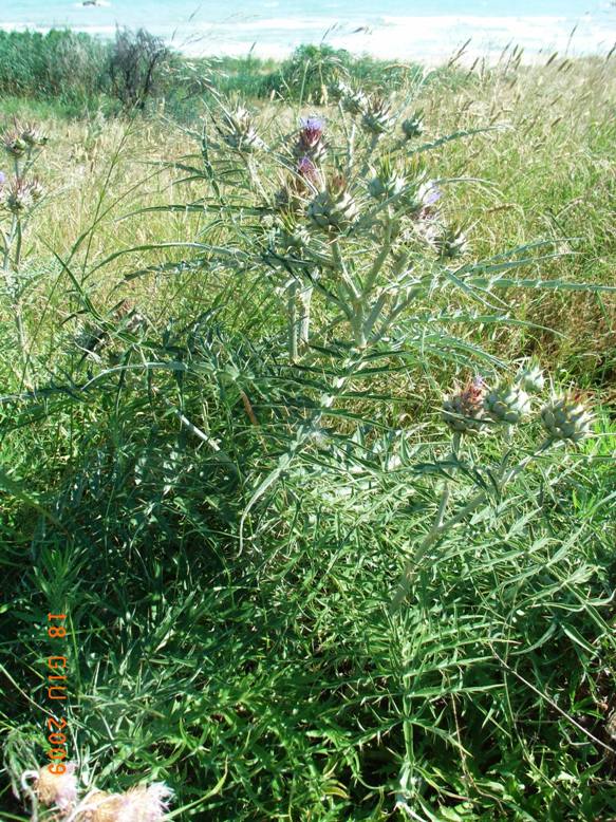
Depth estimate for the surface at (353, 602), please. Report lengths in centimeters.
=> Approximately 153.4 centimeters.
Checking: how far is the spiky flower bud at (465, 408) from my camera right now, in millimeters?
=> Depth: 1423 millimeters.
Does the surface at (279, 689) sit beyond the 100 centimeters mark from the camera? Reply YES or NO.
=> YES
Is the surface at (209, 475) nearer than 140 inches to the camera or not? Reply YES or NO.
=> YES
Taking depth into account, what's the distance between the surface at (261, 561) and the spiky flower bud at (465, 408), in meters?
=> I'd say 0.343 meters.
